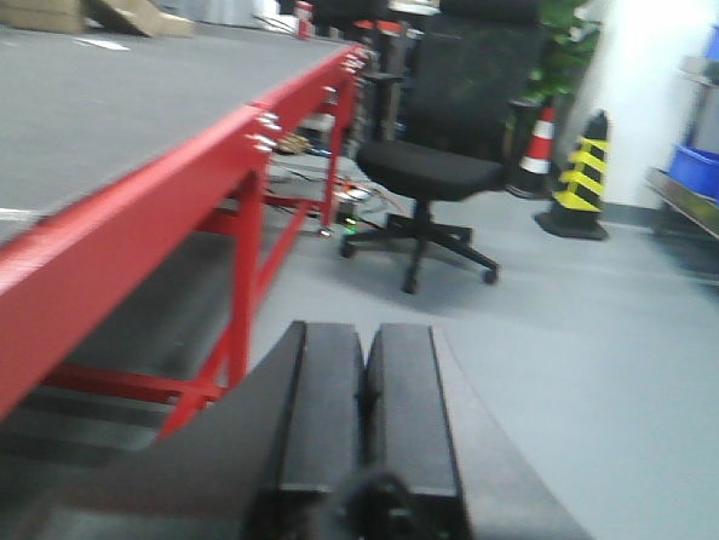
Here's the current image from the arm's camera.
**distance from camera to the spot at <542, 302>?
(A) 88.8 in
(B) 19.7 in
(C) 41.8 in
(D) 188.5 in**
A

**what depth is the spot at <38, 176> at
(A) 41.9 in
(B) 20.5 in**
B

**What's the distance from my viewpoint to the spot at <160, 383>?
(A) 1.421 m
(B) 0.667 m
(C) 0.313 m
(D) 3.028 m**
A

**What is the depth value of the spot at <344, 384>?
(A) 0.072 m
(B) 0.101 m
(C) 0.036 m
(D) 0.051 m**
B

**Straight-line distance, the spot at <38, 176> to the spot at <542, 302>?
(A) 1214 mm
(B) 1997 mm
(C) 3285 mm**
B

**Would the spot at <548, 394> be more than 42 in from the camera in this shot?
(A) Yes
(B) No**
A

